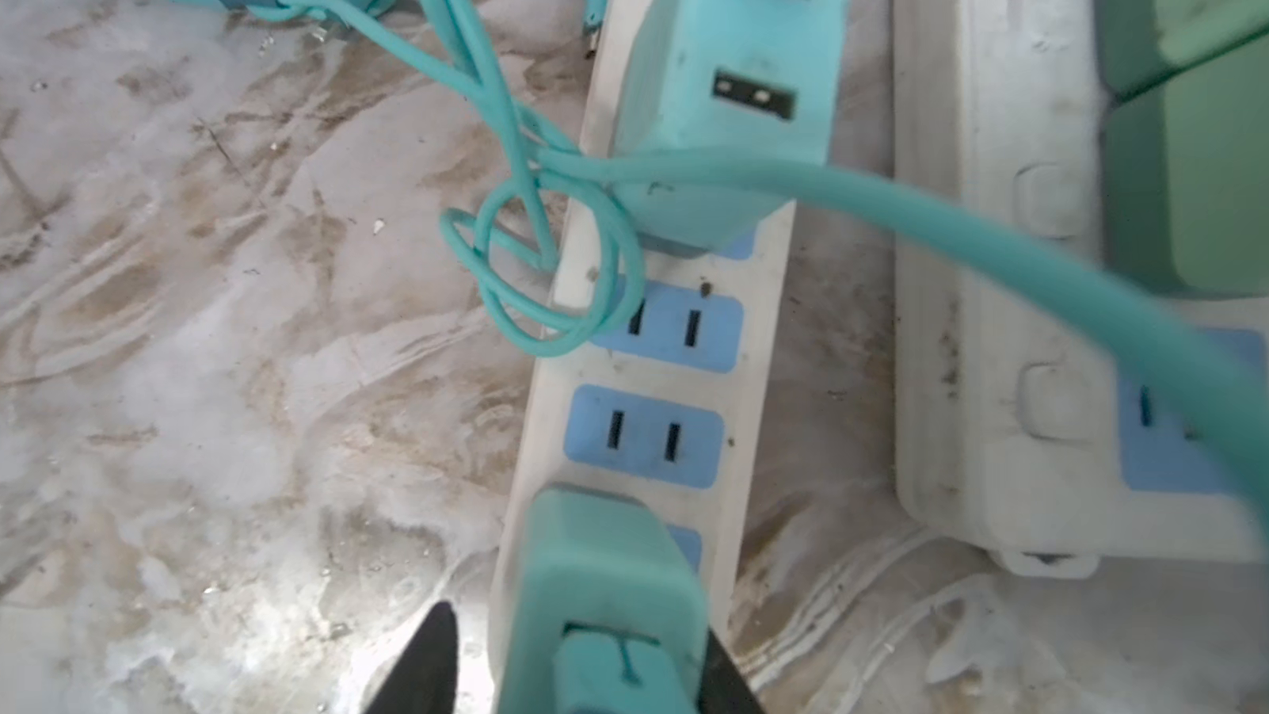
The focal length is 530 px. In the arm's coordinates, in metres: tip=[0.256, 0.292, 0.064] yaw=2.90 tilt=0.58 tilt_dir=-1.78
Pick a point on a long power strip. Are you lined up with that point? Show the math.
Long power strip: at (645, 406)
Where the gripper would land: (566, 630)
Error right in the picture ≈ 0.017 m
Error up in the picture ≈ 0.037 m
Picture right, in the arm's axes = (cos(yaw), sin(yaw)) = (cos(2.90), sin(2.90)) = (-0.971, 0.239)
Picture up, in the arm's axes = (-sin(yaw), cos(yaw)) = (-0.239, -0.971)
Move = error right × picture right + error up × picture up = 0.017 × (-0.971, 0.239) + 0.037 × (-0.239, -0.971) = (-0.025, -0.032) m
Goal = tip + move = (0.256, 0.292) + (-0.025, -0.032) = (0.231, 0.260) m
Distance to move = √((-0.025)² + (-0.032)²) = 0.041 m
Lined up (within 0.02 m)? 0.041 ≥ 0.02, so no
